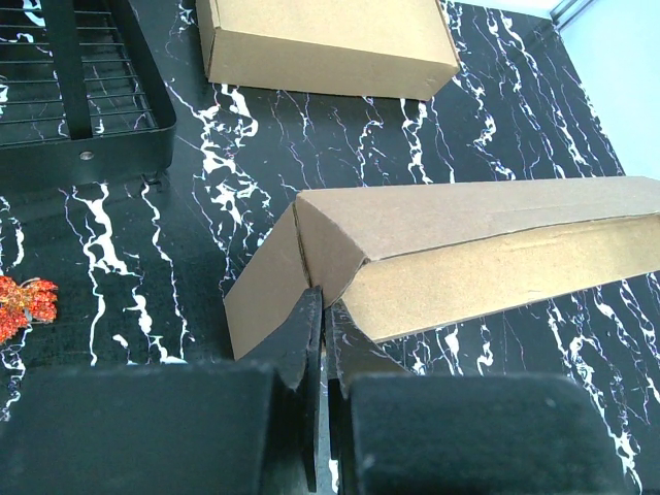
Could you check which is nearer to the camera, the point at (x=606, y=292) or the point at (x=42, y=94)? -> The point at (x=42, y=94).
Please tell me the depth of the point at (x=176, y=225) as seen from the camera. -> 0.321 meters.
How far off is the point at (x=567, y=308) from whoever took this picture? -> 0.466 meters.
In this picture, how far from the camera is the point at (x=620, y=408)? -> 0.449 meters.
